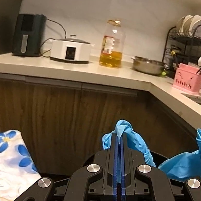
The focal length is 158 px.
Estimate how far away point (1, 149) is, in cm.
32.6
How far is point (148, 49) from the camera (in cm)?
132.6
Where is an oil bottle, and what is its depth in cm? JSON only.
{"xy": [112, 46], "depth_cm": 103.7}
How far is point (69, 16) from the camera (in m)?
1.095
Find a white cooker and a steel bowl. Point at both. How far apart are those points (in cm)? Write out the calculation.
White cooker: at (71, 50), depth ≈ 89.7 cm
Steel bowl: at (148, 65), depth ≈ 112.5 cm
Difference in the image plane ≈ 51.0 cm
Depth difference = 112.5 − 89.7 = 22.8 cm
Straight-line distance = √(difference in the image plane² + depth difference²) = √(51.0² + 22.8²) = 55.9 cm
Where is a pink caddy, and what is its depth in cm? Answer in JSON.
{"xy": [188, 79], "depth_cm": 76.0}
